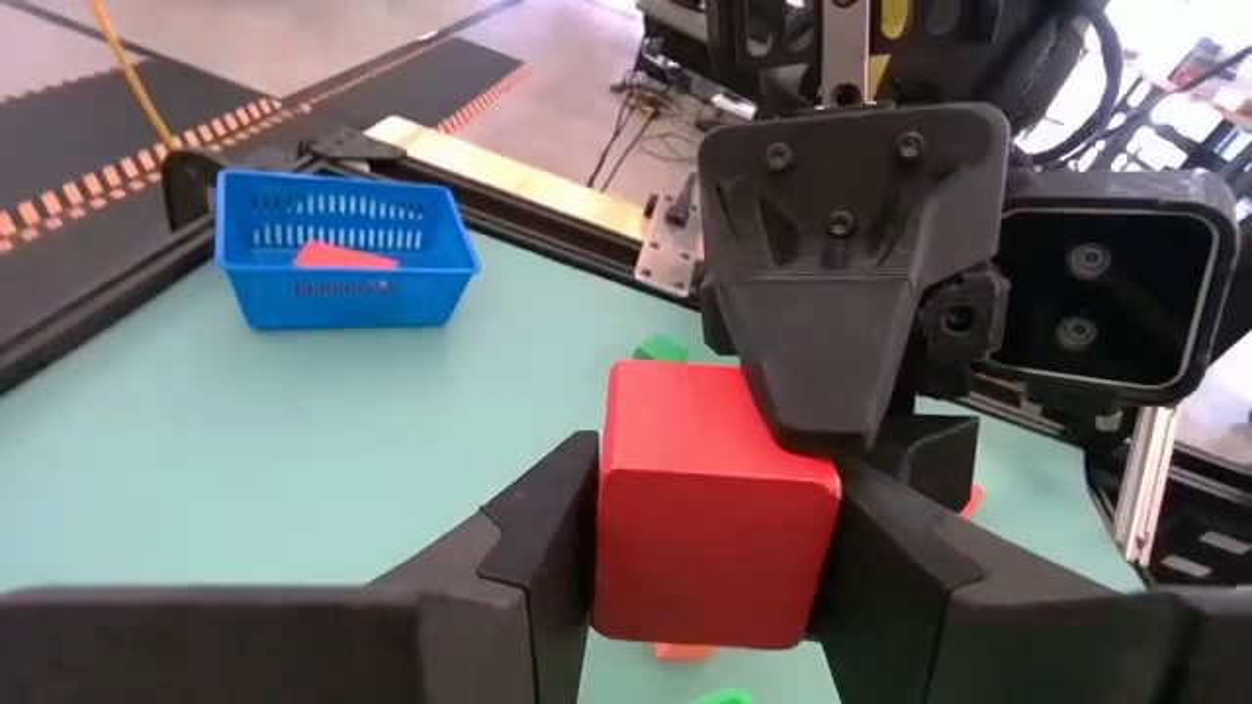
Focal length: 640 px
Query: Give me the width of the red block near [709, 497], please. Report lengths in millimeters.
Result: ~31 millimeters.
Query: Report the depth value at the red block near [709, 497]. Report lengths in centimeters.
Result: ~8.1 centimeters.
